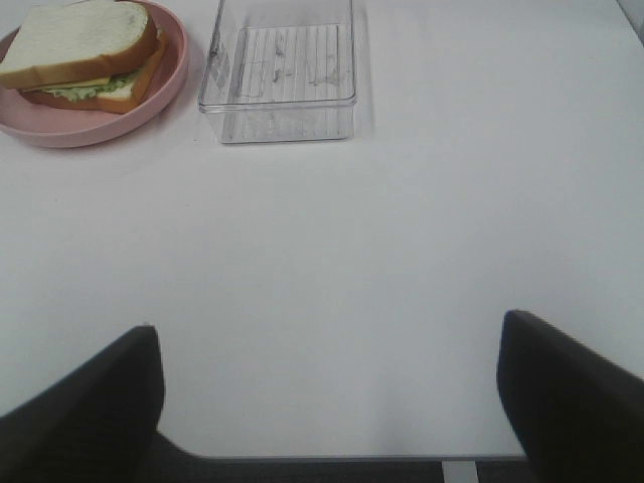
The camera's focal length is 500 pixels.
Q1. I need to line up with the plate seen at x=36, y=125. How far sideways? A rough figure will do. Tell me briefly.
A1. Just about 25 cm left.

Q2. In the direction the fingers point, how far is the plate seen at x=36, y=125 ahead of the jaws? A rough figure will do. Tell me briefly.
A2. Close to 37 cm.

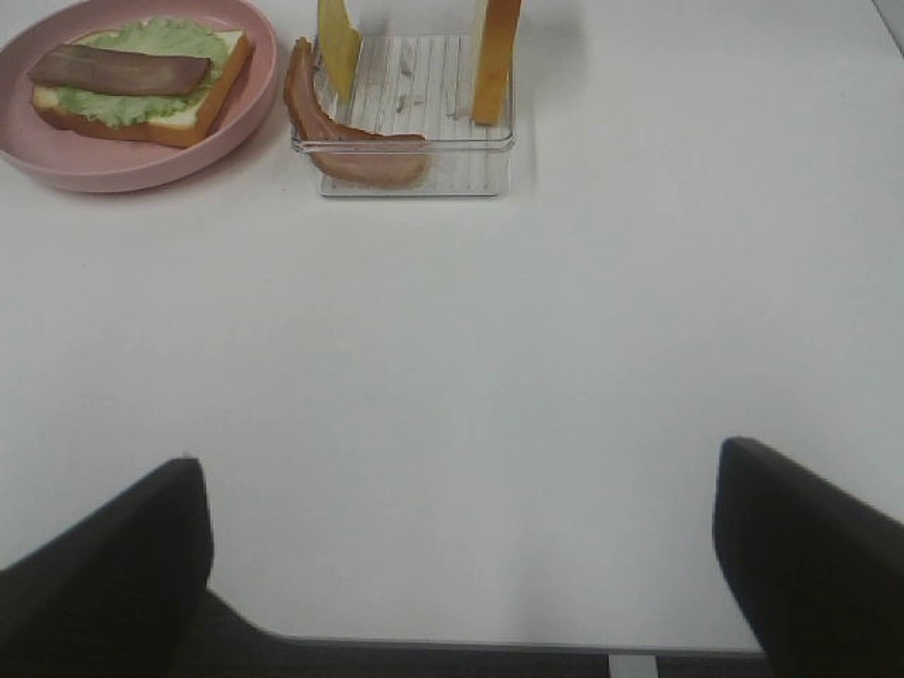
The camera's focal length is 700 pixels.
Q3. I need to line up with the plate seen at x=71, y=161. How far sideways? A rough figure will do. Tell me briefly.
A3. Just about 24 cm left.

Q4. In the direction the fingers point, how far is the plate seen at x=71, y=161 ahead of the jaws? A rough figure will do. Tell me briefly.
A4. Close to 37 cm.

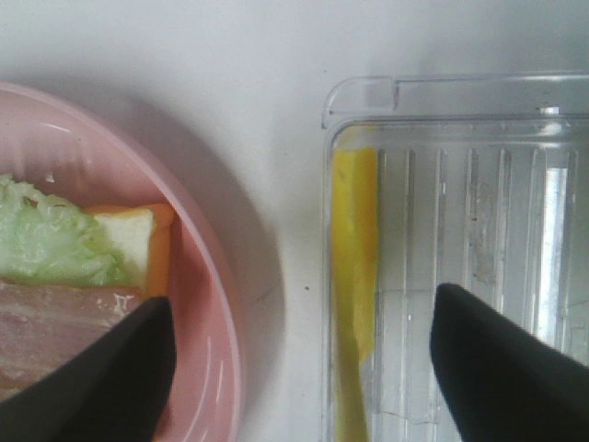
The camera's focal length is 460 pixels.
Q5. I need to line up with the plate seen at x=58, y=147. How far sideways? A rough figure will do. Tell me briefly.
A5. Just about 10 cm left.

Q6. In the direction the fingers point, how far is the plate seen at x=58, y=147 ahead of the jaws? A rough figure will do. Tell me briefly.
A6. Close to 9 cm.

